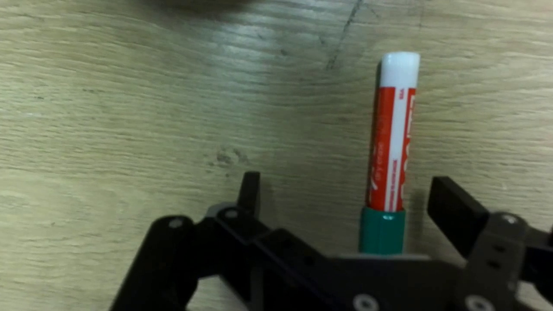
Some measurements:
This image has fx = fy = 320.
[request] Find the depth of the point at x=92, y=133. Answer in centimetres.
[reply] Around 16.7cm
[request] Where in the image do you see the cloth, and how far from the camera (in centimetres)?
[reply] Cloth not found
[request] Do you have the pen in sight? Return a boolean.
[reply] True
